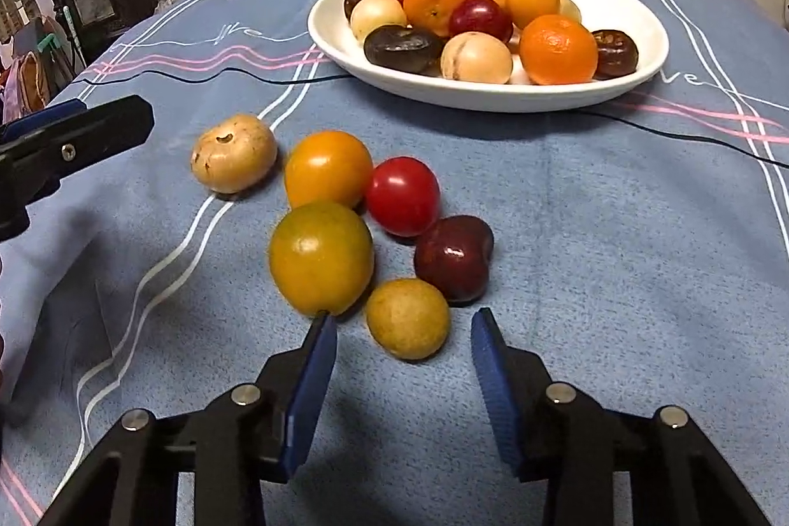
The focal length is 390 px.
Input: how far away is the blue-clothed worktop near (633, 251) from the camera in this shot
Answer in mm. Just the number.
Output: 141
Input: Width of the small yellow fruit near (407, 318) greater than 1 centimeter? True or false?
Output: true
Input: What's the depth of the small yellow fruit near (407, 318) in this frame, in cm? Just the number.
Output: 11.7
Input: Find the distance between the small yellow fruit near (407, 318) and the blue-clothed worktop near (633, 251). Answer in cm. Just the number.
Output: 9.8
